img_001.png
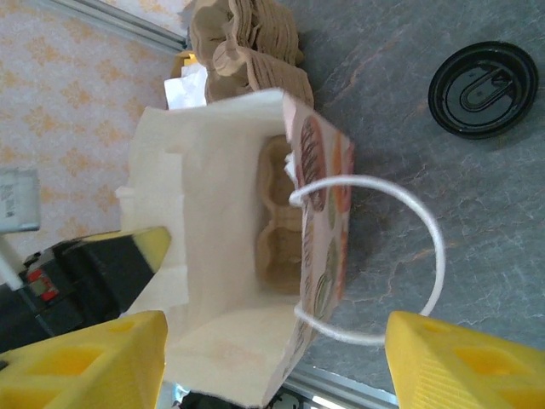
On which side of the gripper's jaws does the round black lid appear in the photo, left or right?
right

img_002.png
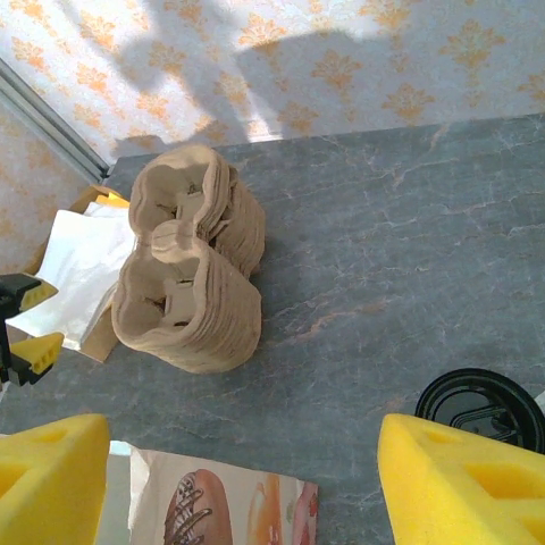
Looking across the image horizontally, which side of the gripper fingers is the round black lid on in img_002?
right

